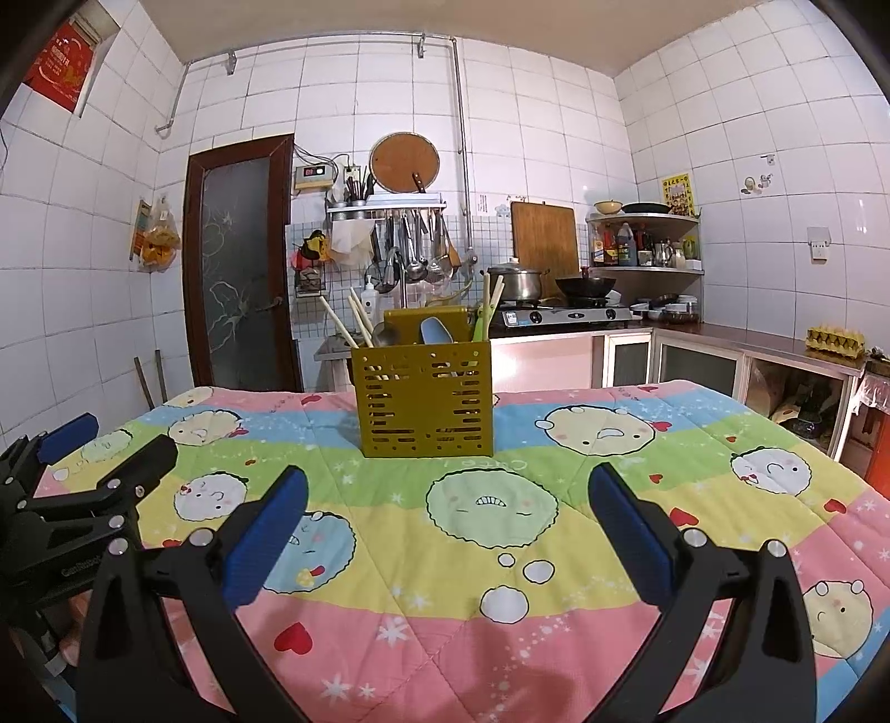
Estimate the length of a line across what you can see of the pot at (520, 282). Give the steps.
Real span ≈ 17.0 cm
Edge pixels: (515, 263), (515, 301)
Apparent span = 301 - 263 = 38 px
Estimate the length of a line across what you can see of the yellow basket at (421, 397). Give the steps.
Real span ≈ 15.1 cm
Edge pixels: (357, 402), (492, 398)
Apparent span = sqrt((492 - 357)^2 + (402 - 398)^2) = 135 px
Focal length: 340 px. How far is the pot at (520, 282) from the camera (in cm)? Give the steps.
Depth = focal length * real span / apparent span = 340 * 17.0 / 38 = 152.1 cm
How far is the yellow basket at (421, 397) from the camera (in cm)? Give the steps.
Depth = focal length * real span / apparent span = 340 * 15.1 / 135 = 38.0 cm
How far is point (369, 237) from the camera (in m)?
1.52
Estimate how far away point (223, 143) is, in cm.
130.7
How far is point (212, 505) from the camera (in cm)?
26.4
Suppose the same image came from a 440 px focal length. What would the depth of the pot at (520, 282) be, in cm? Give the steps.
Depth = focal length * real span / apparent span = 440 * 17.0 / 38 = 196.8 cm
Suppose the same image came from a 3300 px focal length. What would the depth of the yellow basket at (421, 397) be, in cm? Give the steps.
Depth = focal length * real span / apparent span = 3300 * 15.1 / 135 = 369.1 cm
